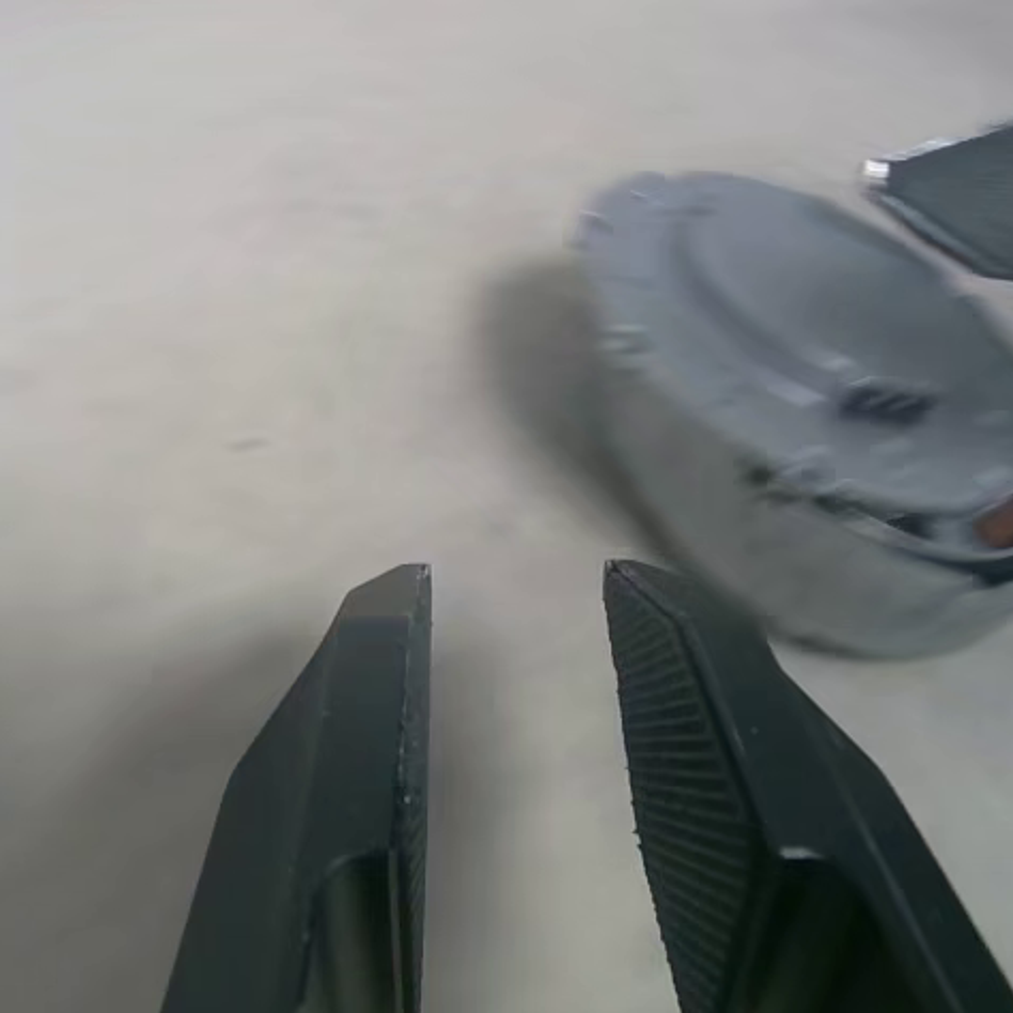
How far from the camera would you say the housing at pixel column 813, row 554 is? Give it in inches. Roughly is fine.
approximately 5 in
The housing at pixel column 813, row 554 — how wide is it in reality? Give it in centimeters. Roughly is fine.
approximately 10 cm
